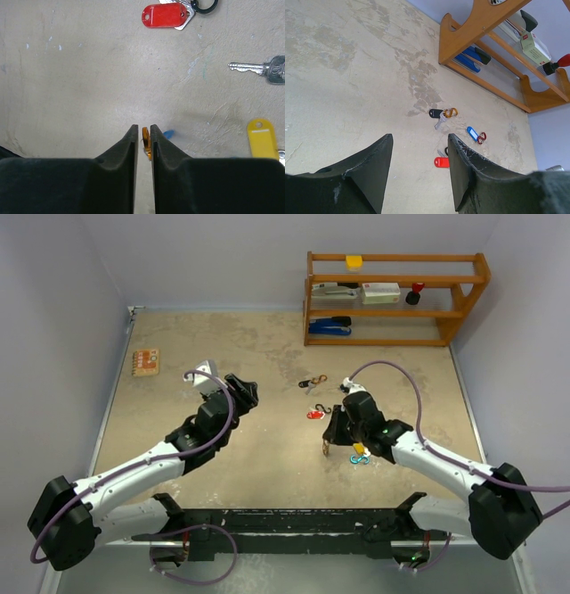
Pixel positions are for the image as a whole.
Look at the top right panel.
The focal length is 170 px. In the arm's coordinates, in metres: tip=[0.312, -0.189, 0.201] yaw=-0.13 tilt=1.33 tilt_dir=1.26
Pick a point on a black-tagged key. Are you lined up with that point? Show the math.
Black-tagged key: pixel (435, 113)
Going straight down, the gripper lands at: (356, 162)
Error right in the image ≈ 0.162 m
Error up in the image ≈ 0.128 m
Image right, in the arm's axes = (cos(yaw), sin(yaw)) = (cos(-0.13), sin(-0.13)) = (0.992, -0.130)
Image up, in the arm's axes = (-sin(yaw), cos(yaw)) = (0.130, 0.992)
Move = error right × image right + error up × image up = 0.162 × (0.992, -0.130) + 0.128 × (0.130, 0.992) = (0.177, 0.106) m
Target = tip + move = (0.312, -0.189) + (0.177, 0.106) = (0.489, -0.083) m
Length of the move = √(0.177² + 0.106²) = 0.206 m
Lined up (within 0.02 m)? 0.206 ≥ 0.02, so no
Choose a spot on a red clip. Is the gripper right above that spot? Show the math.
Red clip: pixel (481, 137)
Going straight down, the gripper lands at: (356, 162)
Error right in the image ≈ 0.327 m
Error up in the image ≈ 0.095 m
Image right, in the arm's axes = (cos(yaw), sin(yaw)) = (cos(-0.13), sin(-0.13)) = (0.992, -0.130)
Image up, in the arm's axes = (-sin(yaw), cos(yaw)) = (0.130, 0.992)
Move = error right × image right + error up × image up = 0.327 × (0.992, -0.130) + 0.095 × (0.130, 0.992) = (0.337, 0.052) m
Target = tip + move = (0.312, -0.189) + (0.337, 0.052) = (0.649, -0.137) m
Length of the move = √(0.337² + 0.052²) = 0.341 m
Lined up (within 0.02 m)? 0.341 ≥ 0.02, so no
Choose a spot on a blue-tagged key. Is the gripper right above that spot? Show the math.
Blue-tagged key: pixel (472, 133)
Going straight down, the gripper lands at: (356, 162)
Error right in the image ≈ 0.291 m
Error up in the image ≈ 0.102 m
Image right, in the arm's axes = (cos(yaw), sin(yaw)) = (cos(-0.13), sin(-0.13)) = (0.992, -0.130)
Image up, in the arm's axes = (-sin(yaw), cos(yaw)) = (0.130, 0.992)
Move = error right × image right + error up × image up = 0.291 × (0.992, -0.130) + 0.102 × (0.130, 0.992) = (0.302, 0.063) m
Target = tip + move = (0.312, -0.189) + (0.302, 0.063) = (0.614, -0.126) m
Length of the move = √(0.302² + 0.063²) = 0.309 m
Lined up (within 0.02 m)? 0.309 ≥ 0.02, so no
